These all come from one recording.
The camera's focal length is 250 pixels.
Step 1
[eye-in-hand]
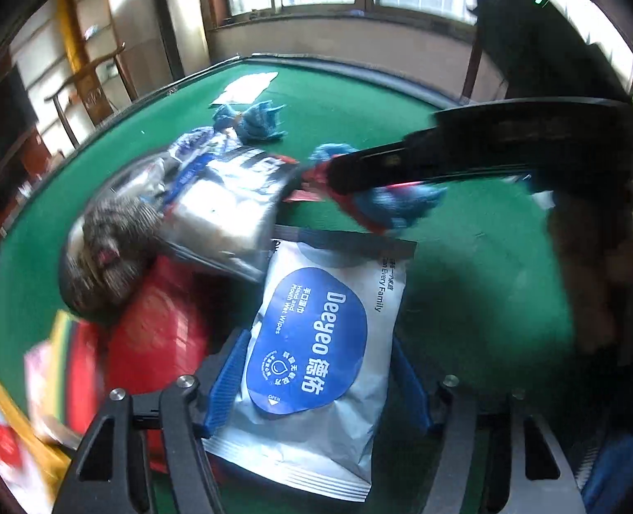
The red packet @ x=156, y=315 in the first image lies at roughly 4.6 inches from the camera.
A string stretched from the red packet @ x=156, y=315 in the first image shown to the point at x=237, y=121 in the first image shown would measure 8.1 inches.
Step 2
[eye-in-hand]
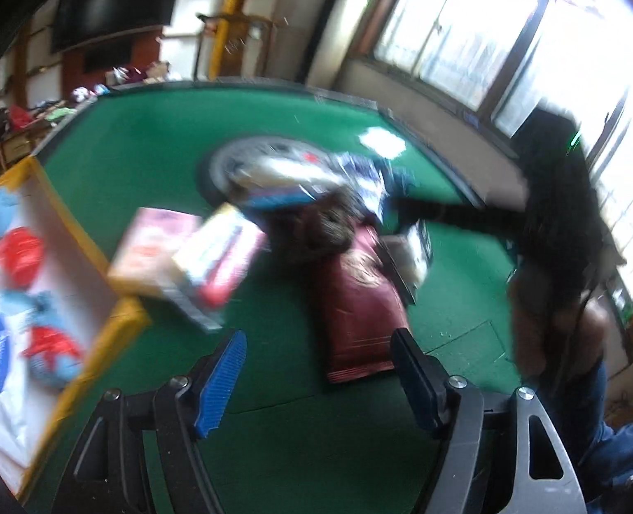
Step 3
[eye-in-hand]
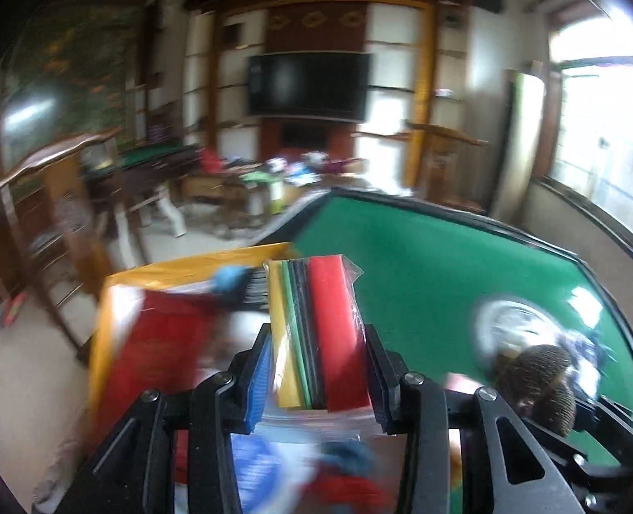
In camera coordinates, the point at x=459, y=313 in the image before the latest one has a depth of 9.8 inches.
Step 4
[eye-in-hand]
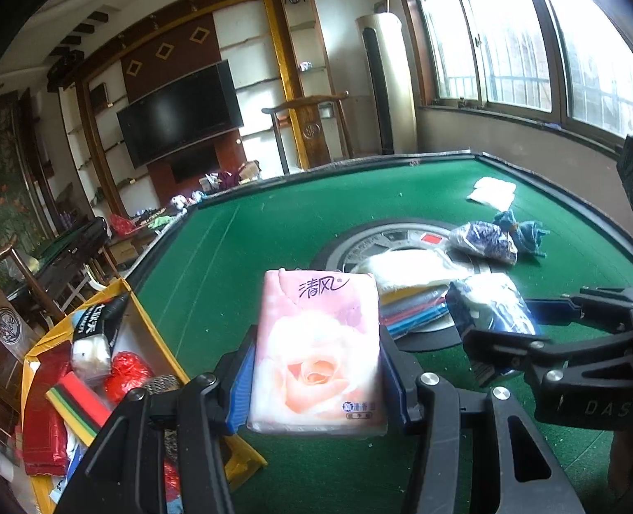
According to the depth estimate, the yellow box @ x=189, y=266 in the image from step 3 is 10.5 inches from the camera.
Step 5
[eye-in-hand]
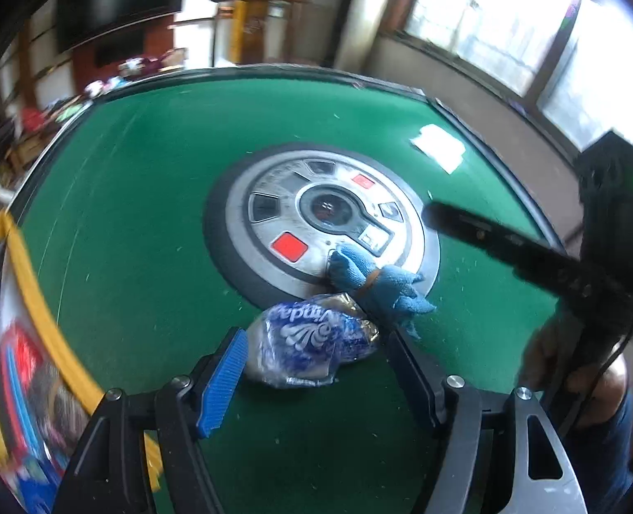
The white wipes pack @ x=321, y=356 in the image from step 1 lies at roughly 3.7 inches from the camera.
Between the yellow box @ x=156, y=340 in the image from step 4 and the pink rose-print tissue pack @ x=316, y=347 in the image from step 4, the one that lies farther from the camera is the yellow box.
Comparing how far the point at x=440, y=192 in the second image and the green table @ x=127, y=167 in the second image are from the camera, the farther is the point at x=440, y=192 in the second image.
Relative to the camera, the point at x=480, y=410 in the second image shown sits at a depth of 2.1 inches.
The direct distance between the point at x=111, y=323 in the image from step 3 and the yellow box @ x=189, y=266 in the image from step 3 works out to 4.5 inches.
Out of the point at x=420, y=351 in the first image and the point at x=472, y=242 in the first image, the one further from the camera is the point at x=472, y=242 in the first image.
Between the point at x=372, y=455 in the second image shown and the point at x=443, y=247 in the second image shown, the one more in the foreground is the point at x=372, y=455 in the second image shown.
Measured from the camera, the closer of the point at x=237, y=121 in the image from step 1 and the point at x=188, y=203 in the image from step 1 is the point at x=188, y=203 in the image from step 1.
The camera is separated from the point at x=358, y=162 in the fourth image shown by 24.6 inches.
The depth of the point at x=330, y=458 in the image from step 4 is 4.8 inches.
